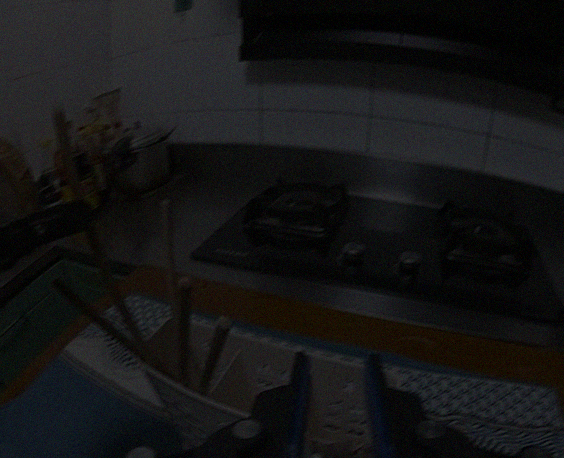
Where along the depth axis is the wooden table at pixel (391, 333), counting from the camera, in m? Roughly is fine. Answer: 0.46 m
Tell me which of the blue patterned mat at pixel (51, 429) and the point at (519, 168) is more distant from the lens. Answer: The point at (519, 168)
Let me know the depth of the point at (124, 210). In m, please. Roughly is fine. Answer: 0.95 m
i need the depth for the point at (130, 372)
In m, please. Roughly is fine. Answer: 0.40 m
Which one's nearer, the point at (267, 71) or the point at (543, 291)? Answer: The point at (543, 291)
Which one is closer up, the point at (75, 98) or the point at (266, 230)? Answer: The point at (266, 230)
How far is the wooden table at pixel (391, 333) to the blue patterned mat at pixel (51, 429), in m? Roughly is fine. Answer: 0.48 m
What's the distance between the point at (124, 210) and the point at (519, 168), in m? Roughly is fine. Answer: 1.12 m
